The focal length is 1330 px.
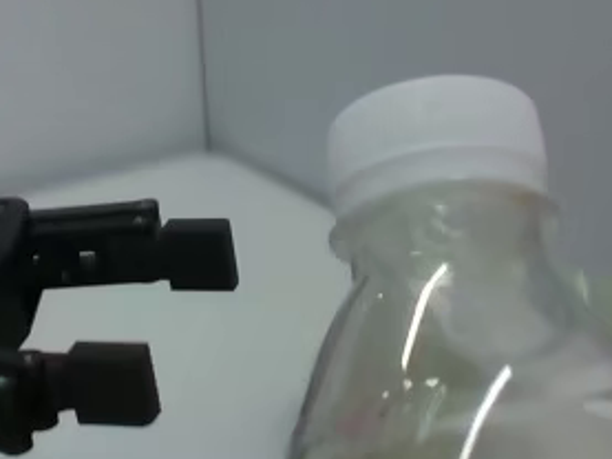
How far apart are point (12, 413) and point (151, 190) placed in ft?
1.772

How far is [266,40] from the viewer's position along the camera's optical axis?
0.828m

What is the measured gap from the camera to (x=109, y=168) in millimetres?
898

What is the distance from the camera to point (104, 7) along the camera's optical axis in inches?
33.62

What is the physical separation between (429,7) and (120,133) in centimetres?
27.3

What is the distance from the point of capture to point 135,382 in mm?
345

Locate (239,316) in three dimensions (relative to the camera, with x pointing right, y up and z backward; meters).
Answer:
(-0.034, -0.046, -0.700)

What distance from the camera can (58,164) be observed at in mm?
876

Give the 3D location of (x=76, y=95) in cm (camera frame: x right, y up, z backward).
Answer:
(-14.9, 8.7, -86.5)

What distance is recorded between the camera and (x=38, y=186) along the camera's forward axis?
875 mm

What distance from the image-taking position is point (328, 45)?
77.7 cm

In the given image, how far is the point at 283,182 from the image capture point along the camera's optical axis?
85.9 centimetres

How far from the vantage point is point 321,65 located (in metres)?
0.788

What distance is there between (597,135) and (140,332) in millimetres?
243

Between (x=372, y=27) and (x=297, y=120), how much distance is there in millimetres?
103

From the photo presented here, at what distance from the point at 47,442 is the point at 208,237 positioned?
0.231 metres

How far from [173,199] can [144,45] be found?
0.108 metres

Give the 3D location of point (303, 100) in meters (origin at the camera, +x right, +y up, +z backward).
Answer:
(-0.001, 0.078, -0.814)
